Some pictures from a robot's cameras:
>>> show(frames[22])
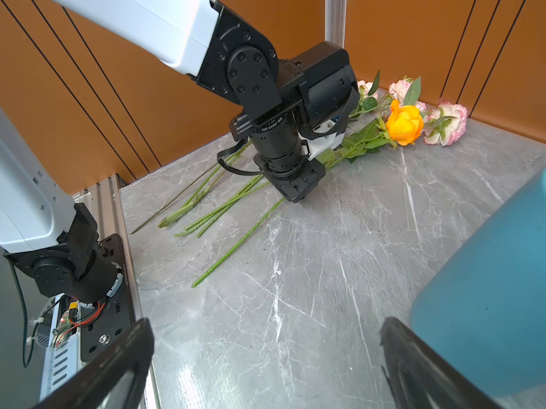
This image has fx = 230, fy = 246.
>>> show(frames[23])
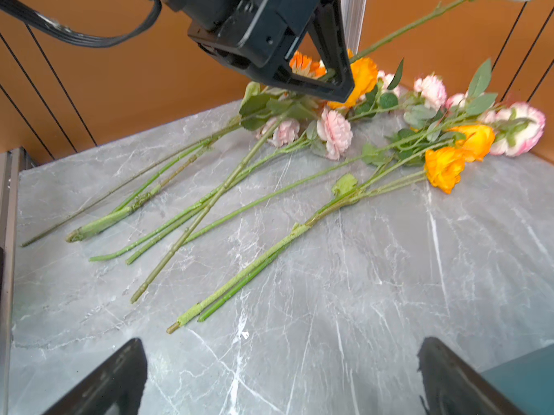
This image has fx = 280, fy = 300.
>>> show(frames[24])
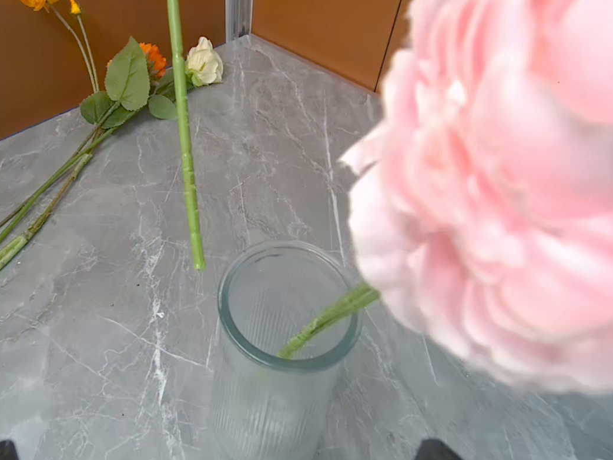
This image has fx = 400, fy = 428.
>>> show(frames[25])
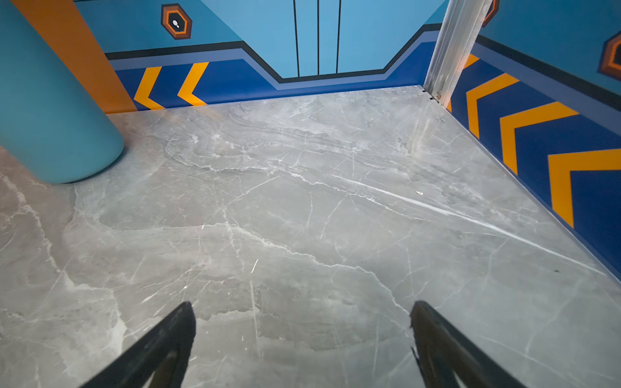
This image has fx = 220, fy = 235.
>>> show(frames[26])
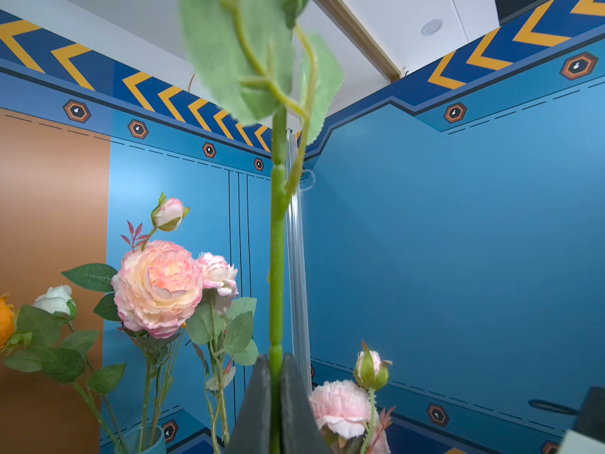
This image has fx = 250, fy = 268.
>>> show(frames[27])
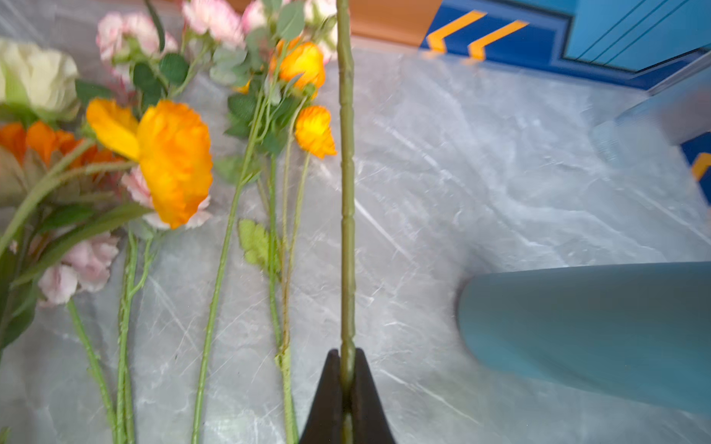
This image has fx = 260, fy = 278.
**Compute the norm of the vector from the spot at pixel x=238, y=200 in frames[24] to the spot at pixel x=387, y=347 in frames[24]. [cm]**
23.9

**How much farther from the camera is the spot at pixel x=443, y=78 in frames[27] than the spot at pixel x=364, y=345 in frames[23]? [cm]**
15.7

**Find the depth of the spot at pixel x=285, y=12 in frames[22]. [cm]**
59.4

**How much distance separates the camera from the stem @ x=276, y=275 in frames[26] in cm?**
8.4

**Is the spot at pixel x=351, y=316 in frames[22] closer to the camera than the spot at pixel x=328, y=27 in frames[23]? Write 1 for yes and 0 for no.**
0

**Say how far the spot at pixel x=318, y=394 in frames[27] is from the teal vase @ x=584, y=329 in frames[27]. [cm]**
20.0

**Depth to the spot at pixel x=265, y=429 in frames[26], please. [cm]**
6.1

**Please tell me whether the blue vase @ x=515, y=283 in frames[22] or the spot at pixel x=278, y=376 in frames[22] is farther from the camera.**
spot at pixel x=278, y=376 in frames[22]

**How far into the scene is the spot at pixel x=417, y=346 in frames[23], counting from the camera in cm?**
26.5

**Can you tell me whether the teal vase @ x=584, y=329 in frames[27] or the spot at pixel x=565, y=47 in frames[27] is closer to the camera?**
teal vase @ x=584, y=329 in frames[27]

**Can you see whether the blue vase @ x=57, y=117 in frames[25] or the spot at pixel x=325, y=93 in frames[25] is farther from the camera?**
spot at pixel x=325, y=93 in frames[25]

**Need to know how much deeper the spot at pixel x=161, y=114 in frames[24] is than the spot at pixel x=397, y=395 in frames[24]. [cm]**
21.4

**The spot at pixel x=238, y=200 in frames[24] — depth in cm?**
51.0

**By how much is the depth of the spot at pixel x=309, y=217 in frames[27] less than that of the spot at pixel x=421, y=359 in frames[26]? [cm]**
39.0

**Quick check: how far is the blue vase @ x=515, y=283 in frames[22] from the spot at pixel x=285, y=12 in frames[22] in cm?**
69.9

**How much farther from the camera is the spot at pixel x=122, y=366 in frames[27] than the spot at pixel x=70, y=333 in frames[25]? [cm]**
4.7

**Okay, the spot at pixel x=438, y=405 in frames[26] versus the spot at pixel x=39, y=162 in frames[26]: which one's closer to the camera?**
spot at pixel x=39, y=162 in frames[26]

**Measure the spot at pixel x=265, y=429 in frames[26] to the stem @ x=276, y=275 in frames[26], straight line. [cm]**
3.8

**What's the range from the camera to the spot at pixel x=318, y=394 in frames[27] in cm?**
7.2

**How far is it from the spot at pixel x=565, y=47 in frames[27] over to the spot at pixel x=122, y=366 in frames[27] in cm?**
77.3

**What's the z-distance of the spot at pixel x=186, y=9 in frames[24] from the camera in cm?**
74.7

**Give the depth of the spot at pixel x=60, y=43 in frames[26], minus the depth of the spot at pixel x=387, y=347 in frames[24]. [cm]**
6.3

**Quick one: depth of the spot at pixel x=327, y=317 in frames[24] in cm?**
18.7

